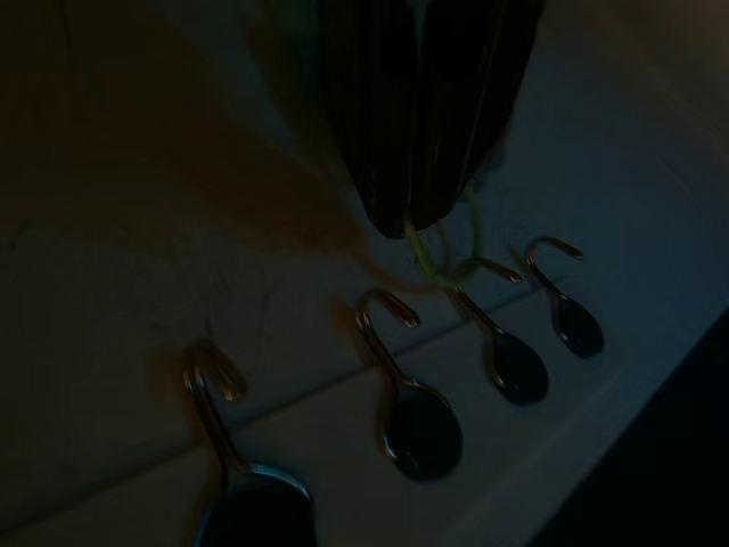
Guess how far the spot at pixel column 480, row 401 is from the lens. I'd say 11.0 centimeters.
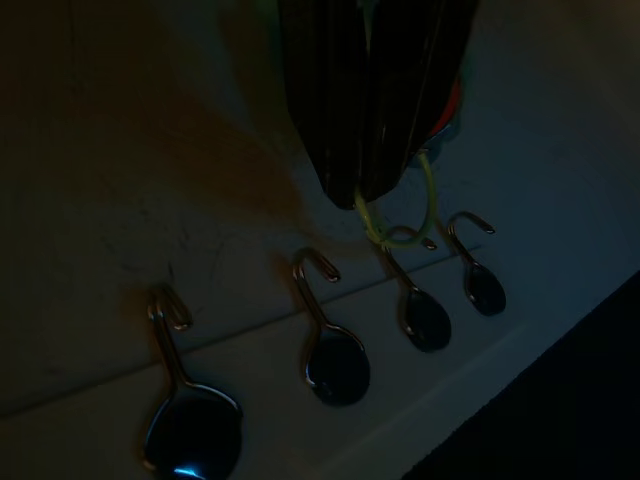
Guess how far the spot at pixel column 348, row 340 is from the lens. I'd say 10.9 centimeters.
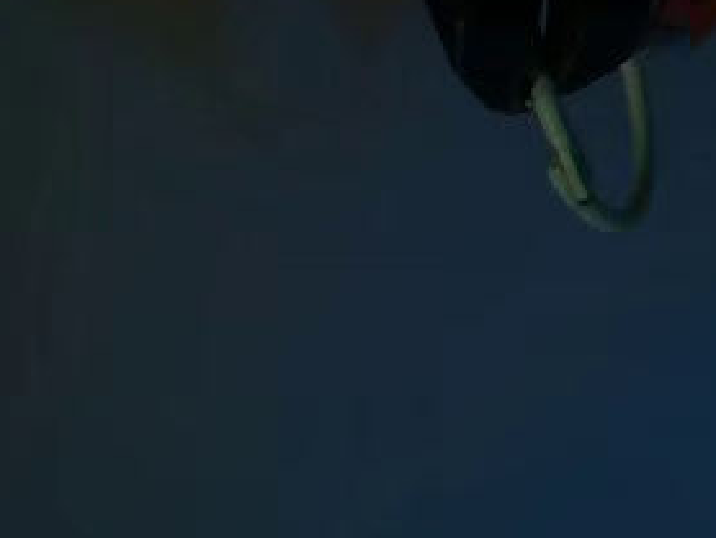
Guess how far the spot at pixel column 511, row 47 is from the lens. I'd say 8.9 centimeters.
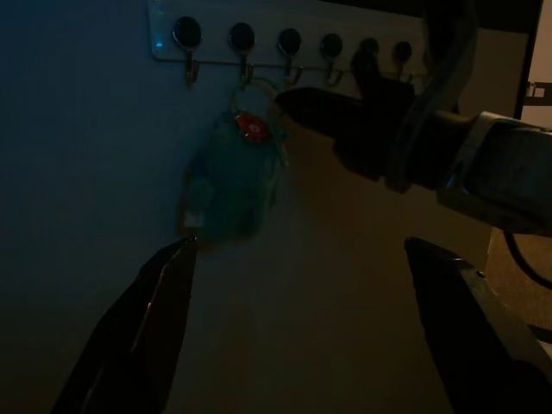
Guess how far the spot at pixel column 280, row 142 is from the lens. I'd say 27.1 centimeters.
